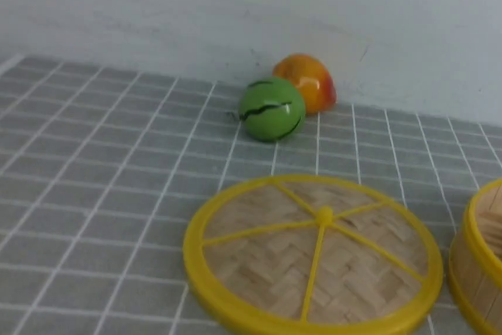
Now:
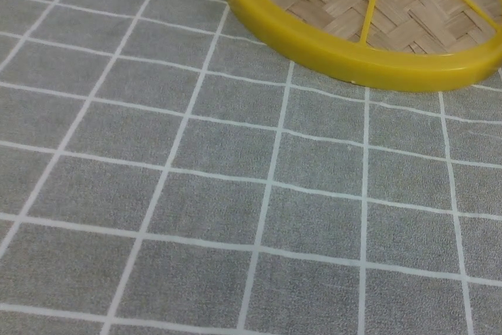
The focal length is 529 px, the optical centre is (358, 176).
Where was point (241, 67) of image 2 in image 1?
out of view
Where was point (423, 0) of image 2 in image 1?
[356, 268]
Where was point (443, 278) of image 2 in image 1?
out of view
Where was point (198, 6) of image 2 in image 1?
[160, 290]
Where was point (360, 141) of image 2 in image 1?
out of view
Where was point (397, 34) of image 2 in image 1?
[333, 305]
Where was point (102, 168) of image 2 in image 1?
out of view
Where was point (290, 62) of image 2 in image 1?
out of view
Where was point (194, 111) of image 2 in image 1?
out of view
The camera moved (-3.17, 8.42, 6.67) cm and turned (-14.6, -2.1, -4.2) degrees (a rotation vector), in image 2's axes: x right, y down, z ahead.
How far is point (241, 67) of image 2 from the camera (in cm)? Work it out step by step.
Match in image 1: out of view, so can't triangulate
Depth by eye ≈ 32.4 cm
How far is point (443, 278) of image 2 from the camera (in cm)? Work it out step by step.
Match in image 1: out of view, so can't triangulate
Depth by eye ≈ 25.1 cm
